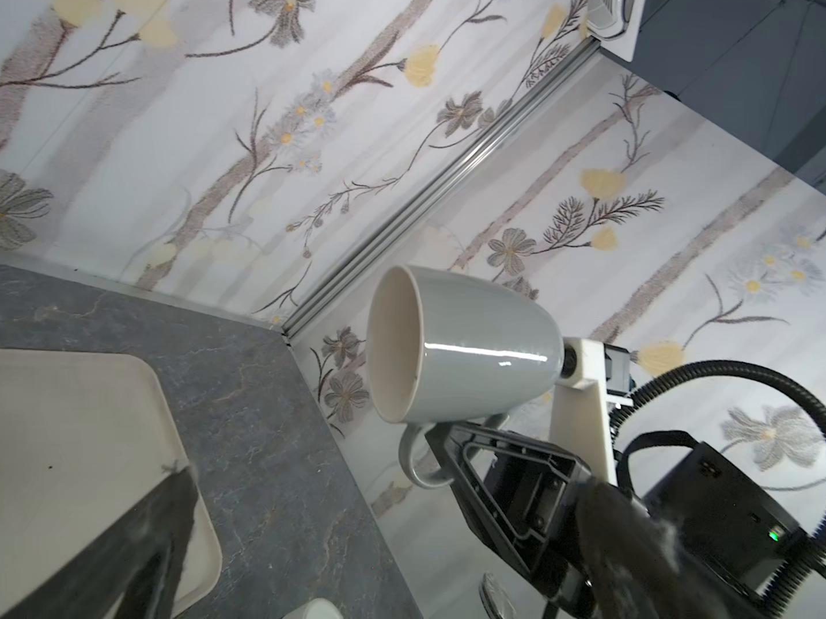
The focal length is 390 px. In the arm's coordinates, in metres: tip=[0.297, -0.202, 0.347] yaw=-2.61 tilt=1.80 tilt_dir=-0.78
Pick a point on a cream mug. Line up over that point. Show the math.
Cream mug: at (463, 347)
Going straight down, the gripper lands: below the image
Gap right in the image ≈ 0.027 m
Gap up in the image ≈ 0.100 m
Image right, in the arm's axes = (cos(yaw), sin(yaw)) = (cos(-2.61), sin(-2.61)) = (-0.862, -0.507)
Image up, in the arm's axes = (-sin(yaw), cos(yaw)) = (0.507, -0.862)
Move = gap right × image right + gap up × image up = 0.027 × (-0.862, -0.507) + 0.100 × (0.507, -0.862) = (0.027, -0.100) m
Goal = tip + move = (0.297, -0.202) + (0.027, -0.100) = (0.324, -0.302) m
Length of the move = √(0.027² + (-0.100)²) = 0.104 m
Lined up already (within 0.02 m)? 0.104 ≥ 0.02, so no
